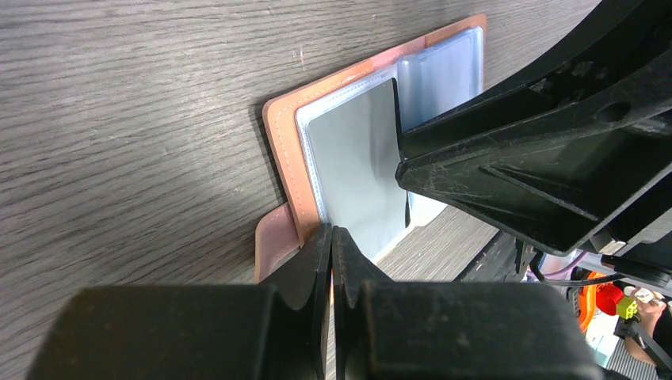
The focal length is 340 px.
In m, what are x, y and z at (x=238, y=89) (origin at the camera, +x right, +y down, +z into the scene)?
(-0.032, -0.033, 0.112)

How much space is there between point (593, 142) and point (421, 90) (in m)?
0.077

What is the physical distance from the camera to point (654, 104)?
10.4 centimetres

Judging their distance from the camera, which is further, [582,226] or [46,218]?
[582,226]

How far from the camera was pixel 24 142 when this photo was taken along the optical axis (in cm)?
7.8

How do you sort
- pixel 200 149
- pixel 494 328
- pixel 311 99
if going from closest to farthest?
pixel 494 328 < pixel 200 149 < pixel 311 99

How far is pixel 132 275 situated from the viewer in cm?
10.2

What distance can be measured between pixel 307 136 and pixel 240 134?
0.025 meters

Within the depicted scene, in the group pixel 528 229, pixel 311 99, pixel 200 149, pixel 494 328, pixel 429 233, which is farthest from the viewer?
pixel 429 233

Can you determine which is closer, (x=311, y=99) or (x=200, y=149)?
(x=200, y=149)

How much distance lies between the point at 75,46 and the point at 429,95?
147 millimetres

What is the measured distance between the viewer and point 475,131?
0.529 feet

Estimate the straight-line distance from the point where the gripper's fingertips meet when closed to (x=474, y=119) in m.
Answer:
0.085

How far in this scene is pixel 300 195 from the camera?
13.4cm

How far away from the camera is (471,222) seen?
11.02 inches

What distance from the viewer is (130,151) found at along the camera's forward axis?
0.308 ft

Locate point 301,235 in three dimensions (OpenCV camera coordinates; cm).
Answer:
(-1.4, 1.8, 14.0)

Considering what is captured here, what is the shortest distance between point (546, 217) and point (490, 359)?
147 millimetres

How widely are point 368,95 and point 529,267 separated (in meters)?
0.445

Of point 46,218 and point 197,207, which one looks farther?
point 197,207

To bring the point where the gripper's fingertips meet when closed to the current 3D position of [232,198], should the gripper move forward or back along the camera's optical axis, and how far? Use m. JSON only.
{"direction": "back", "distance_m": 0.029}

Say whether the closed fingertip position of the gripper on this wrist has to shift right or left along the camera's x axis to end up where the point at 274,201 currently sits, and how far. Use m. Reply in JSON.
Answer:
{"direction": "left", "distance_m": 0.021}

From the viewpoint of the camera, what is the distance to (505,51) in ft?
0.815

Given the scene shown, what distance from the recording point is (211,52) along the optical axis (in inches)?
4.05

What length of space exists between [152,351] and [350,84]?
0.127 metres

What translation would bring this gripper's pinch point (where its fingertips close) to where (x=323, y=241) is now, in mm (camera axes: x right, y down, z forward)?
(-1, -1, -30)

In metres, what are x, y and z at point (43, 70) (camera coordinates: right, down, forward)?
(-0.067, -0.028, 0.078)
